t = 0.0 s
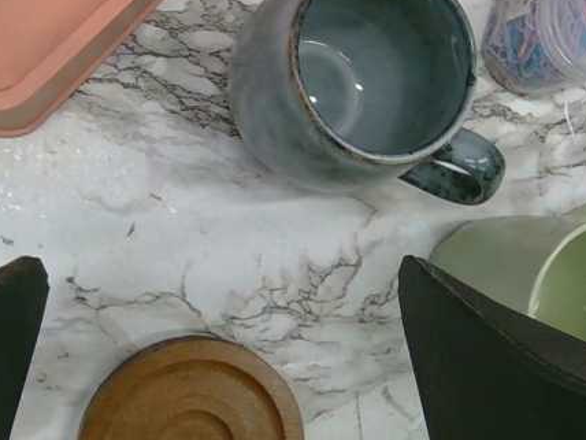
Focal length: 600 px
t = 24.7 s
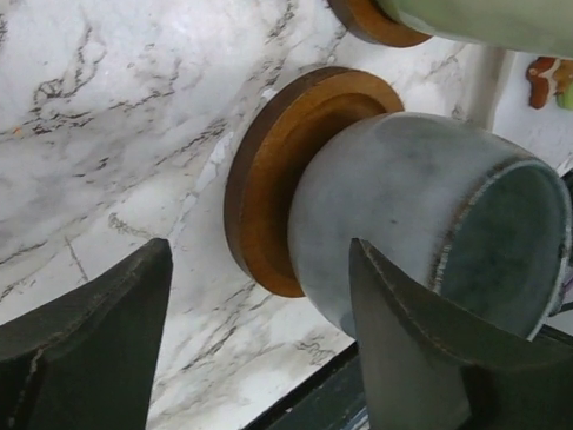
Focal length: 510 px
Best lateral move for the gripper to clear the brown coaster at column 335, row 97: left.
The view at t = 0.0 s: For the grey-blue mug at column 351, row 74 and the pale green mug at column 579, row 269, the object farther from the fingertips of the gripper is the pale green mug.
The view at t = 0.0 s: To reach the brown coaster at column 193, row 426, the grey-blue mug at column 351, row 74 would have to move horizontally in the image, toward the left.
